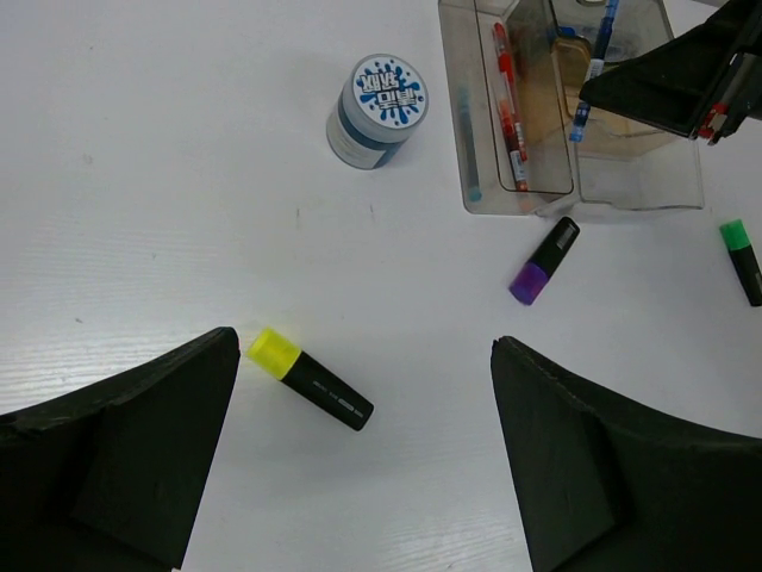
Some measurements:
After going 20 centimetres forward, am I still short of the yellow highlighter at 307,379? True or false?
False

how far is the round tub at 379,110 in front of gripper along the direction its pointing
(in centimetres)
23.8 centimetres

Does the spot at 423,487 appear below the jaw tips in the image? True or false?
True

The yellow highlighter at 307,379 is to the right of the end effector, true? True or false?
False

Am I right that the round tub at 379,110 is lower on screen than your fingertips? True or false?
False

